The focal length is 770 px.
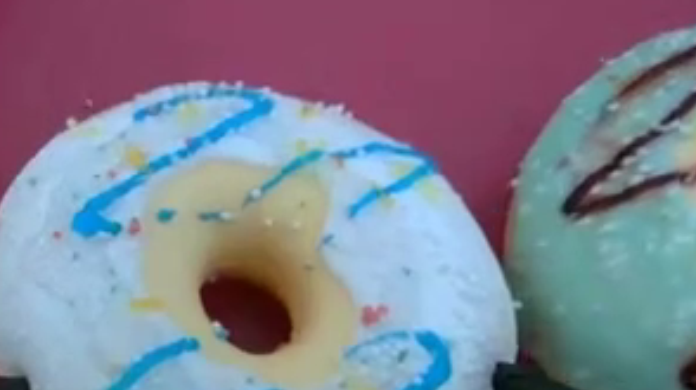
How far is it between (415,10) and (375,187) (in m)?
0.071

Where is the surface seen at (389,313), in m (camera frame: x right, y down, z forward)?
(0.005, 0.015, 0.099)

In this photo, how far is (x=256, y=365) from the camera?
0.304 feet

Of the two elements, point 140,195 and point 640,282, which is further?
point 640,282

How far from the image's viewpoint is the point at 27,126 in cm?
14.0

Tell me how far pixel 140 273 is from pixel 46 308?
0.042 feet

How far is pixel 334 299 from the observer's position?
0.100 metres

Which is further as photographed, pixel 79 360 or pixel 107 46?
pixel 107 46

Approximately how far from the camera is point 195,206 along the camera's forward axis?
10.2 centimetres

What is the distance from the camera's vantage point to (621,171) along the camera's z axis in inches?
5.11

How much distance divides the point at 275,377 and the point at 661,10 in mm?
120

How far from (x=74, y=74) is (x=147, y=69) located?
0.015 metres

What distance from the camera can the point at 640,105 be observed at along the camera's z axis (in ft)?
0.437

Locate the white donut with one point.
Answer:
(245, 346)

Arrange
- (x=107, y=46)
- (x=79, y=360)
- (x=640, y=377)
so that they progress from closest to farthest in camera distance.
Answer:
1. (x=79, y=360)
2. (x=640, y=377)
3. (x=107, y=46)

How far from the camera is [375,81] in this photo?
16.2 cm

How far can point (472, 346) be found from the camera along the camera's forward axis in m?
0.101

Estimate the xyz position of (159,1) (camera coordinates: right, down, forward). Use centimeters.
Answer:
(-4.0, -4.1, 16.1)
